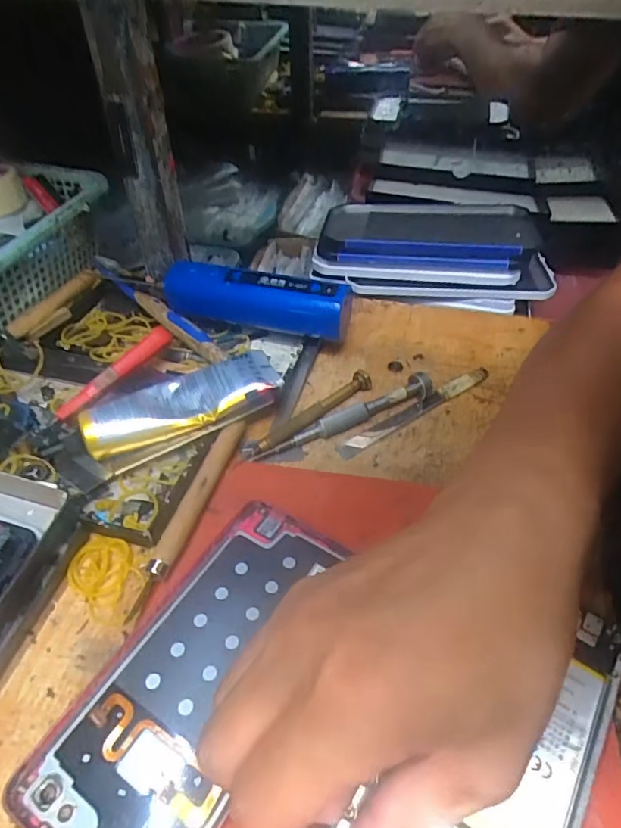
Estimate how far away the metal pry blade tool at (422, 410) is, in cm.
33.2
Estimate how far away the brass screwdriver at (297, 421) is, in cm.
32.0
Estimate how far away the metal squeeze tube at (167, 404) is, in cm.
30.4
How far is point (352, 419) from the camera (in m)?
0.307
